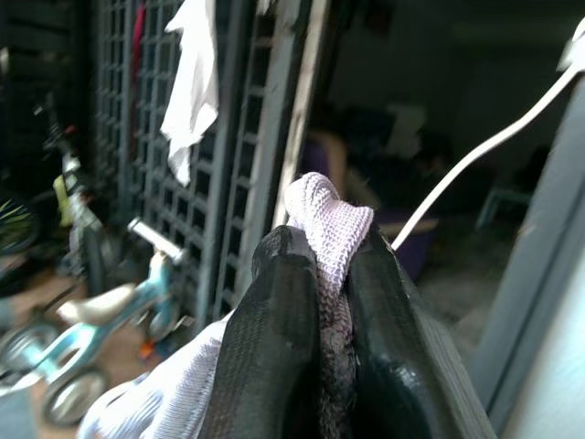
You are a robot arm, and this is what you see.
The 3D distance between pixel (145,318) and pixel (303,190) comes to 144 centimeters.
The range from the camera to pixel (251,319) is 6 centimeters.
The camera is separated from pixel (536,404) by 59 centimeters.
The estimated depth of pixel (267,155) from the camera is 106 centimeters.
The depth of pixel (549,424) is 59 centimeters.
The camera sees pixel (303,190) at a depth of 9 centimeters.
